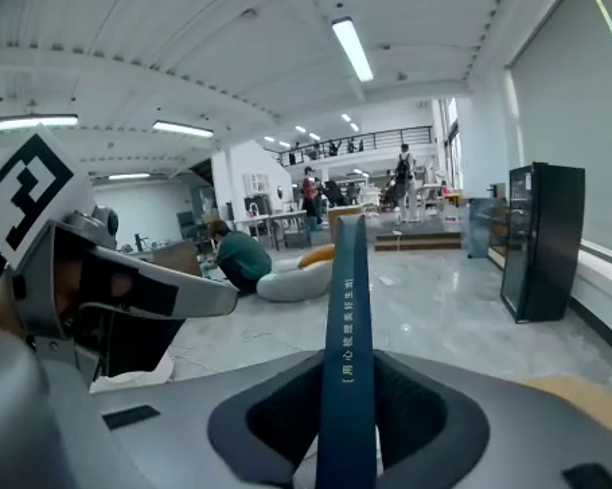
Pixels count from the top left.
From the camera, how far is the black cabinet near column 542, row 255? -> 0.70 metres
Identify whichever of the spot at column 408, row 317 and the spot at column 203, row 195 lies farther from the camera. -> the spot at column 203, row 195
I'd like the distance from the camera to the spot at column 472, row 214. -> 2.01 metres
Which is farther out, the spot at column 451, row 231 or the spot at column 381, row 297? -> the spot at column 451, row 231
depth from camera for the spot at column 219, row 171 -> 5.52 metres
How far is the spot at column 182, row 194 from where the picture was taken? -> 6.22 metres
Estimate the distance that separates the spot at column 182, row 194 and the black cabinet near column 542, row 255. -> 7.89 metres
